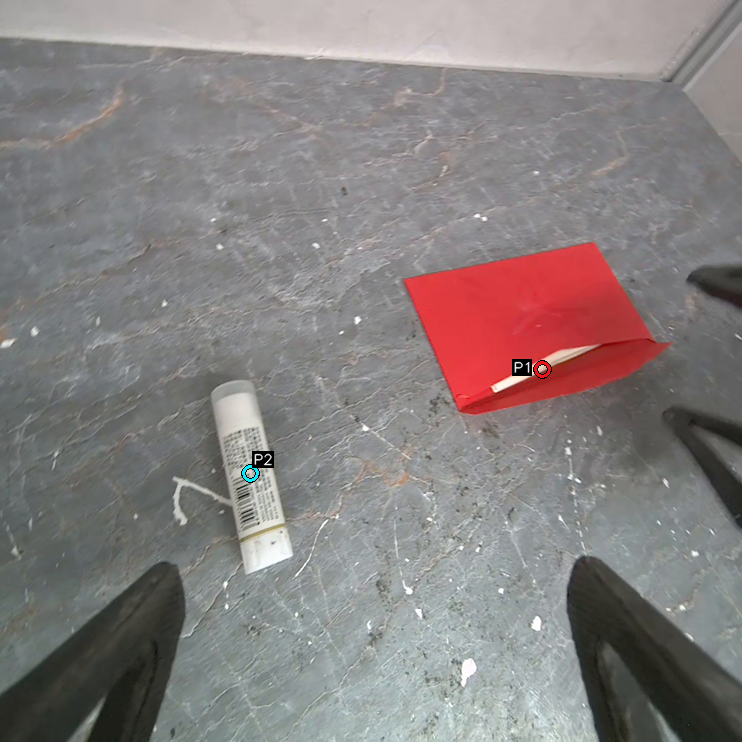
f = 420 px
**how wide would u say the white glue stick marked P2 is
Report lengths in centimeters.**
2.5 centimeters

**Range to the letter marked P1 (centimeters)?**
33.7 centimeters

